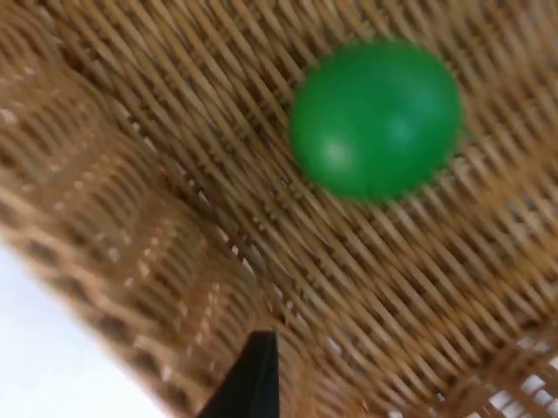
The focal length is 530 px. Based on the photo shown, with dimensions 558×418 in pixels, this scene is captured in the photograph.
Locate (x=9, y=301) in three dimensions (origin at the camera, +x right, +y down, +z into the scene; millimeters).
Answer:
(-102, 31, 201)

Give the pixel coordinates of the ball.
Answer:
(375,117)

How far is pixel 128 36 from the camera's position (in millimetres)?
169

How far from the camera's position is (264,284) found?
184mm

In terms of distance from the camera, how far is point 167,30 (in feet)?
0.553

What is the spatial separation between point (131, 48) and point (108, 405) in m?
0.133

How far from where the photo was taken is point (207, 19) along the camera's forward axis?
167 millimetres

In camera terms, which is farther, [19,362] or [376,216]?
[19,362]

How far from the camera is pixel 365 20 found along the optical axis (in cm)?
16.6

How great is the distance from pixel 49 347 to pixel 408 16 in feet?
0.566

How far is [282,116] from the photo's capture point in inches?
6.84

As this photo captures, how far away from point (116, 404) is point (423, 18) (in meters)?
0.176

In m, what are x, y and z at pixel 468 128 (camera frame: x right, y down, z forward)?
(0.059, -0.029, 0.171)

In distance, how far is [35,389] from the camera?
0.679 ft

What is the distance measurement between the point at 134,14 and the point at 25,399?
14.9 cm

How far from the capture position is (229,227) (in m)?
0.181

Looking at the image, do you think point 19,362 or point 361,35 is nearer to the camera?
point 361,35

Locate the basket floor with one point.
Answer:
(253,202)
